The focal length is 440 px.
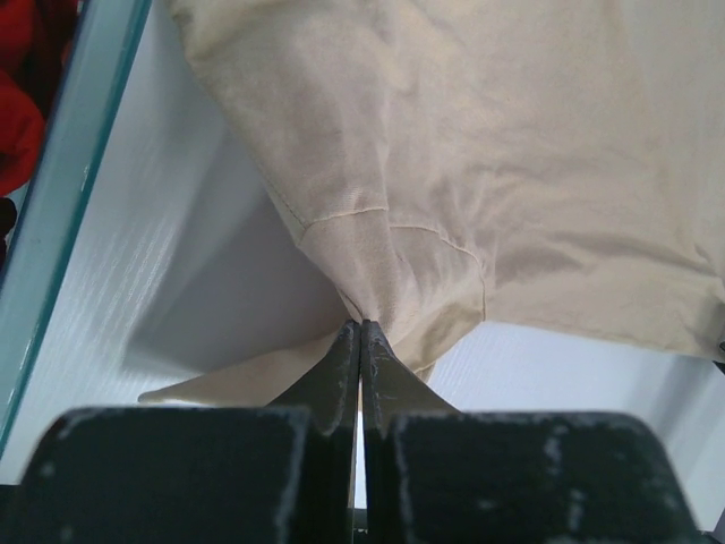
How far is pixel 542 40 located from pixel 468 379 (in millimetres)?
237

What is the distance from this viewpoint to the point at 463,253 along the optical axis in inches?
10.98

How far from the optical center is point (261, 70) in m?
0.190

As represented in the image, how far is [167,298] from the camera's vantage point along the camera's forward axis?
22.3 cm

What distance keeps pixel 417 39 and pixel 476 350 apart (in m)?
0.211

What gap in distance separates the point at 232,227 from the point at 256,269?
2.5 centimetres

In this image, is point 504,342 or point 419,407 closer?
point 419,407

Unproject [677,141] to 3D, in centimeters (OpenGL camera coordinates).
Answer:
(27.2, 11.2, -36.6)

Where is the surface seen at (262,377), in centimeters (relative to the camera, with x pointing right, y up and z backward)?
(-5.0, -5.4, -23.0)

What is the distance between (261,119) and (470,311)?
0.182 metres

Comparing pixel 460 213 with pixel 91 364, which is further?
pixel 460 213

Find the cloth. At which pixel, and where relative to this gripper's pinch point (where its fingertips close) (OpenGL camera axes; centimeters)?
[510,136], offset (10.3, 10.8, -13.9)

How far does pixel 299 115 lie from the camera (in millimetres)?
196

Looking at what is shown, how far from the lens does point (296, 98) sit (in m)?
0.195

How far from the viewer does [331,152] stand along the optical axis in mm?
200

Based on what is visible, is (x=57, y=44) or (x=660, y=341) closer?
(x=57, y=44)

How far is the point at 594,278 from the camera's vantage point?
0.354 metres

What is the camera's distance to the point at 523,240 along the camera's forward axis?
1.021ft
